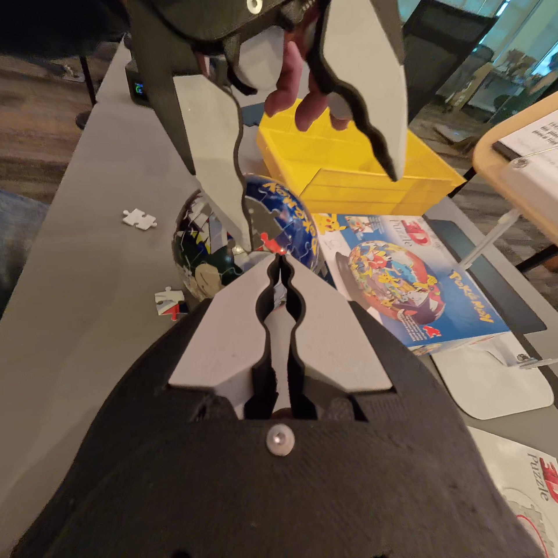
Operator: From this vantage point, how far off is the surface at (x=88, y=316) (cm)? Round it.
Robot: Roughly 21 centimeters from the viewpoint.
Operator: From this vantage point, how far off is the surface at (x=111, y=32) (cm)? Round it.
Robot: Roughly 18 centimeters from the viewpoint.
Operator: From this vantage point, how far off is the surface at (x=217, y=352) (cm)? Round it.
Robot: Roughly 7 centimeters from the viewpoint.
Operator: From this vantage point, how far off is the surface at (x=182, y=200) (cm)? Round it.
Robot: Roughly 33 centimeters from the viewpoint.
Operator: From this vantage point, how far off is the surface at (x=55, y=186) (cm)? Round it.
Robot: Roughly 115 centimeters from the viewpoint.
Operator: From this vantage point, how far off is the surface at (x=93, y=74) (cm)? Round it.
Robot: Roughly 181 centimeters from the viewpoint.
